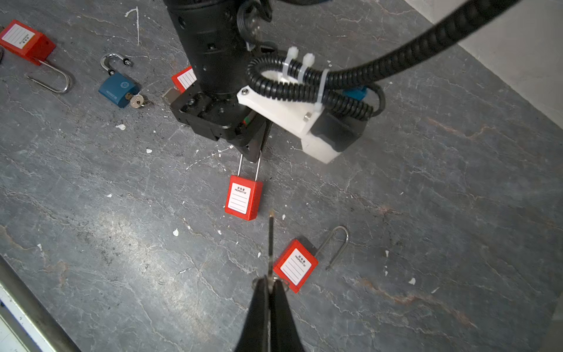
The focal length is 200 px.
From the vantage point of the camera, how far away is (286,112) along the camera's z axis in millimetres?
148

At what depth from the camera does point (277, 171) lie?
0.29m

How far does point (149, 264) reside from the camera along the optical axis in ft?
0.81

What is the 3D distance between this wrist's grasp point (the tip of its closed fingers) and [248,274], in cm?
17.7

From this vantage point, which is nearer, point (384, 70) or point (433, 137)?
point (384, 70)

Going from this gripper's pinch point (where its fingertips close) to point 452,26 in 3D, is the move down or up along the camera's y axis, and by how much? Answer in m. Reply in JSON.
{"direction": "up", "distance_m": 0.104}

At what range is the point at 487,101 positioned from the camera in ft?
1.14

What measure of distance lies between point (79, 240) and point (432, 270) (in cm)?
46.8

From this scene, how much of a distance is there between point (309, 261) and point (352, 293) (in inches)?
3.08

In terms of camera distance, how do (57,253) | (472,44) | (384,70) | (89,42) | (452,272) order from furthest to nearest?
(472,44) > (89,42) > (452,272) > (57,253) > (384,70)

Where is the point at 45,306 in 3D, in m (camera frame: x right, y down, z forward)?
(-0.262, 0.145, 0.232)

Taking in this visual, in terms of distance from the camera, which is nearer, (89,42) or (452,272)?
(452,272)

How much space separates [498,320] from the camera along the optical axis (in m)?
0.27

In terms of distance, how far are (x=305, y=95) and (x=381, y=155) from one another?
24.0 centimetres

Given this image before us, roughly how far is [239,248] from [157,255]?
10.1cm

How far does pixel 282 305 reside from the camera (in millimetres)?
74

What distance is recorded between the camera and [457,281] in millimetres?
278

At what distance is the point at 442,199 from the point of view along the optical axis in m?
0.30

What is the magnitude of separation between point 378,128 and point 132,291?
402 mm

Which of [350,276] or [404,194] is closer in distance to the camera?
[350,276]

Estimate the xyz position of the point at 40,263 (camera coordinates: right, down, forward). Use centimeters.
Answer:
(-27.4, 9.9, 23.7)

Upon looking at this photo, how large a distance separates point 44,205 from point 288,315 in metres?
0.34

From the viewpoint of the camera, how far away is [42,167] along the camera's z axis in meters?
0.26

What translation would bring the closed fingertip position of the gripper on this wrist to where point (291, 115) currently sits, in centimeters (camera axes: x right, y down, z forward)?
(1.8, -9.2, 5.4)

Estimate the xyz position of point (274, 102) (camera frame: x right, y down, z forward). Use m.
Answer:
(0.004, -0.051, 0.150)

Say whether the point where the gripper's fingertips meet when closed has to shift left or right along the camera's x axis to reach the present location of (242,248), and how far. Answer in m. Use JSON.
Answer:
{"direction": "left", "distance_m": 0.033}

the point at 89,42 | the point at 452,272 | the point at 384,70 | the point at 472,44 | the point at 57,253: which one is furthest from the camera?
the point at 472,44
